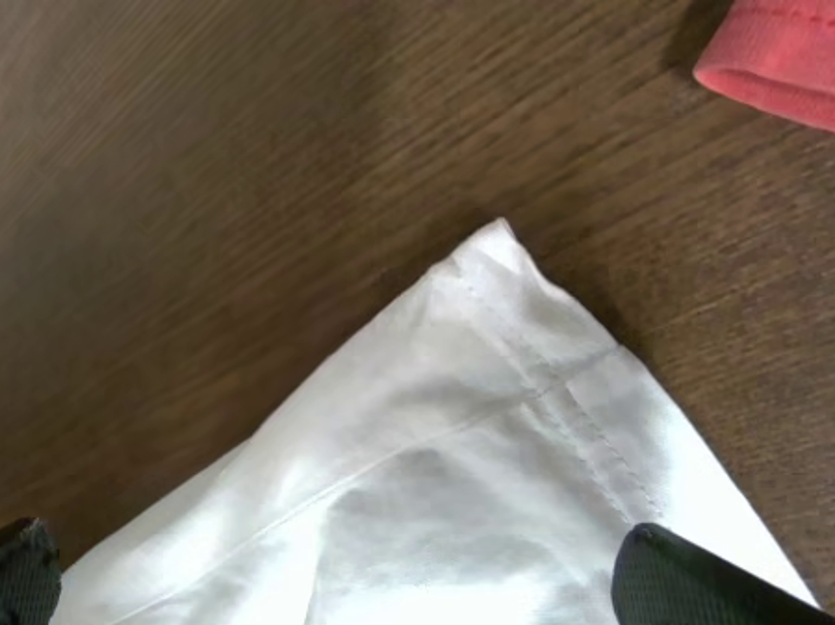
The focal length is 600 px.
Say how far the tool tip is from the red garment located at (826, 62). Answer in centimetres. Answer: Measured from the fingertips, the red garment located at (826, 62) is 10.8 cm away.
Would the hand remain short of the white cloth located at (398, 535) following a 2 cm forward move along its axis? Answer: yes
If the gripper were to line up with the white cloth located at (398, 535), would it shift left or right? Answer: The side of the gripper that the white cloth located at (398, 535) is on is the right.
